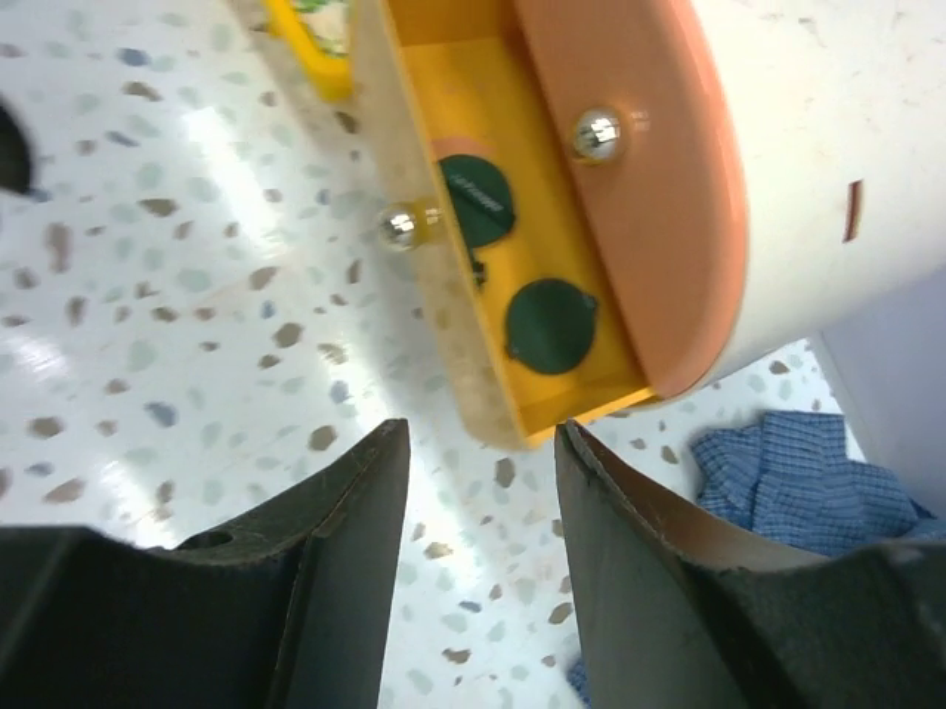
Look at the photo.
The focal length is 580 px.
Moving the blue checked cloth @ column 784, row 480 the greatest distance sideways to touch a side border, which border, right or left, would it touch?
left
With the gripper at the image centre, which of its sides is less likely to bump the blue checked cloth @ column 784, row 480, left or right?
left
